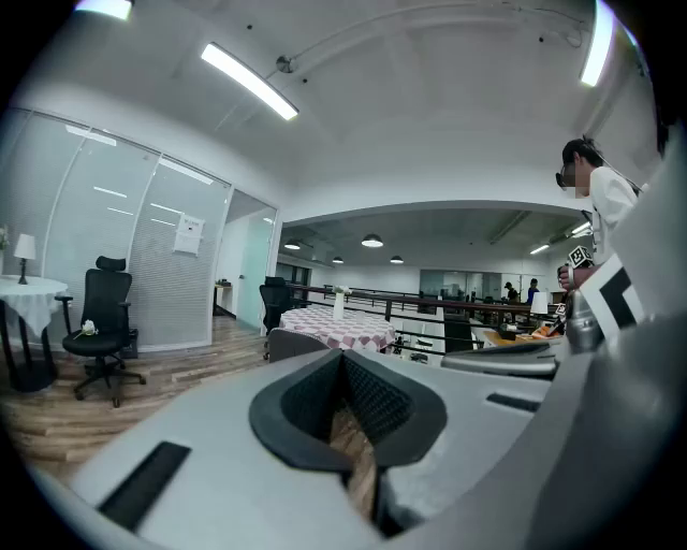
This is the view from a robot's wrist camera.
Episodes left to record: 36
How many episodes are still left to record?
36 episodes
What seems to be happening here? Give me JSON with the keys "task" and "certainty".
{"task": "someone seems to be holding a device with black-and-white markers on it, while the gripper in front of the camera holds nothing obvious; the exact task isn't clear", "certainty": "low"}
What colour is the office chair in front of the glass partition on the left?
The office chair on the left is black.
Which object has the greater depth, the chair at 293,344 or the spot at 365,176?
the spot at 365,176
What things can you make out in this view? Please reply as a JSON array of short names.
["gripper jaws", "office chairs", "round table with a light cloth", "table with a checked cloth", "table lamp", "glass partition", "paper notice", "railing", "ceiling lights", "people", "black-and-white marker"]
